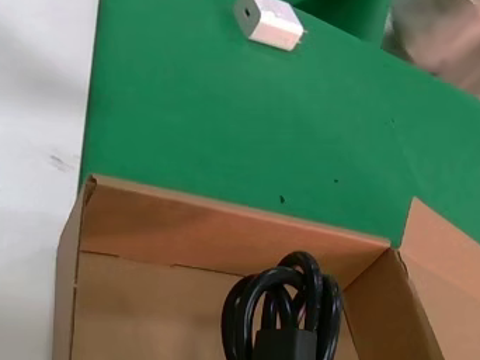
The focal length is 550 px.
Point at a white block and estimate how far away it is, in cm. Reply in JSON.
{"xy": [268, 21], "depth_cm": 49.8}
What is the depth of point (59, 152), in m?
0.313
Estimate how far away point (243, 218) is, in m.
0.274
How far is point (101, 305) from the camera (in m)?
0.263
